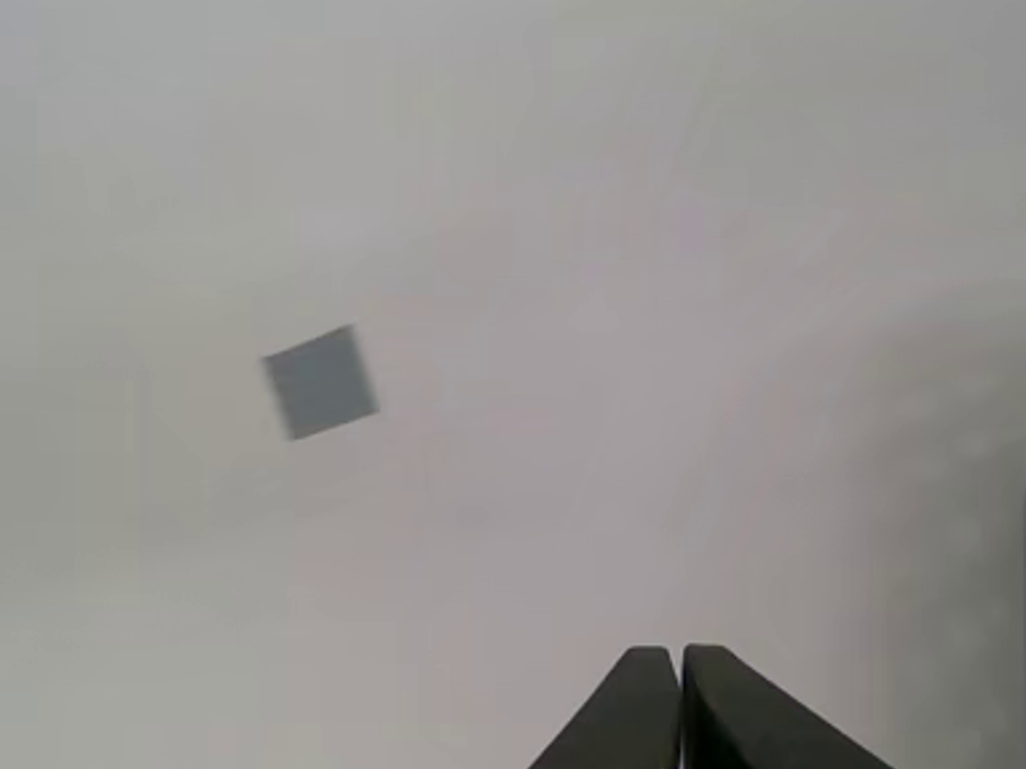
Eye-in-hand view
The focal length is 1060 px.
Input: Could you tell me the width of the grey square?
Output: Approx. 22 mm
